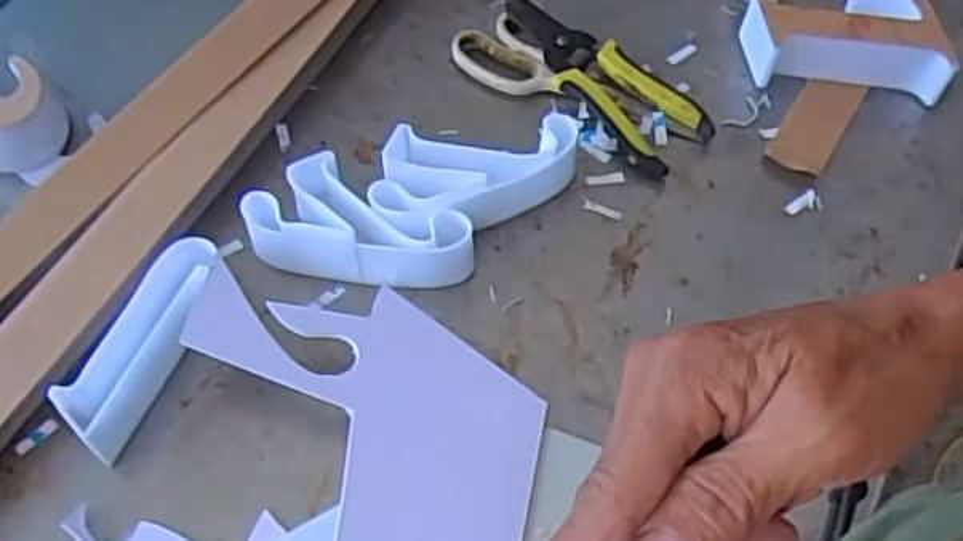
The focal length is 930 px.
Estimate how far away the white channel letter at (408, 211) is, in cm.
58.2
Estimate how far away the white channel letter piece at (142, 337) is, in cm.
52.6
